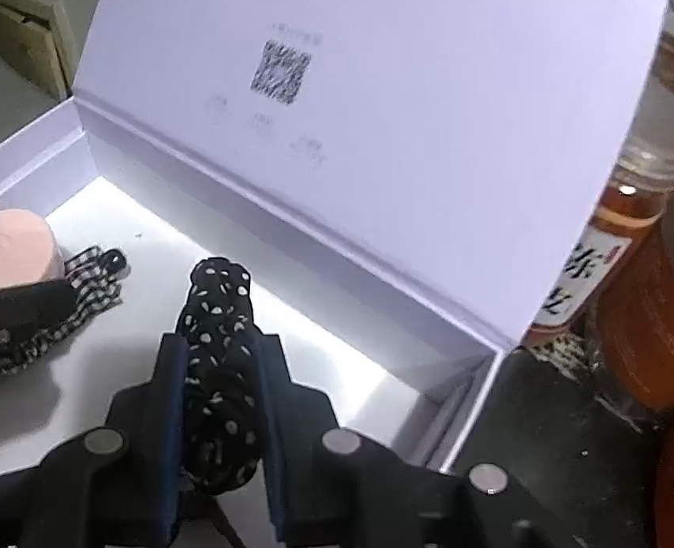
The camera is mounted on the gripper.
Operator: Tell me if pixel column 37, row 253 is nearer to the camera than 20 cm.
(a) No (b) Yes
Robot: b
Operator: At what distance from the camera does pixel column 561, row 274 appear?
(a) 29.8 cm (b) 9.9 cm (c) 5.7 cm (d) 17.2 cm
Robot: d
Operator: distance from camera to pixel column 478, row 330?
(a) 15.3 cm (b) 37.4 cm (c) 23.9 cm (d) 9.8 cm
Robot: a
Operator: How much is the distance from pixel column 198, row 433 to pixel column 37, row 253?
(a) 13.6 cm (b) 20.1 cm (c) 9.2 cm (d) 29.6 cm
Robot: c
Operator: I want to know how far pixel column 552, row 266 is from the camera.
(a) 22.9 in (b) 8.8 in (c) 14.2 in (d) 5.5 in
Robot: d
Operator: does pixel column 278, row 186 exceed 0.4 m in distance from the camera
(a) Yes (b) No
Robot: b
